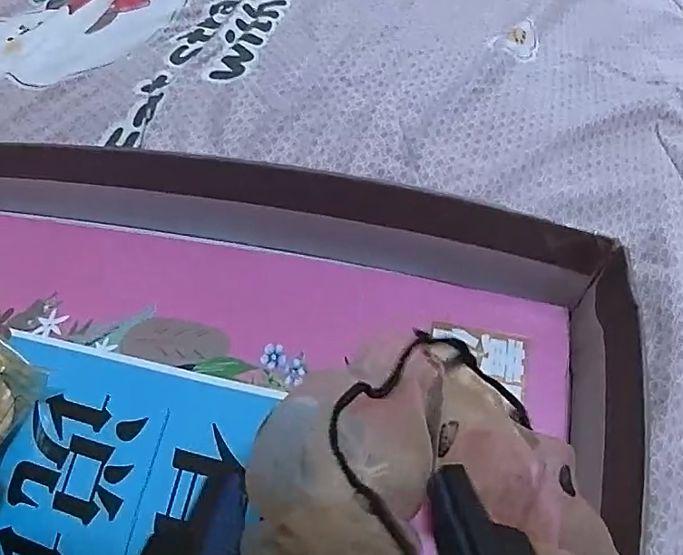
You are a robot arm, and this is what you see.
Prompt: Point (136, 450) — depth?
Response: 5.8 inches

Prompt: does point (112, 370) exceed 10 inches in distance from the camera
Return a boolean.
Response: false

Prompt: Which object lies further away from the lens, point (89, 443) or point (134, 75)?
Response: point (134, 75)

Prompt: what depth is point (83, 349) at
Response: 6.5 inches

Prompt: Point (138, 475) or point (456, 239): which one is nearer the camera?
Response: point (138, 475)

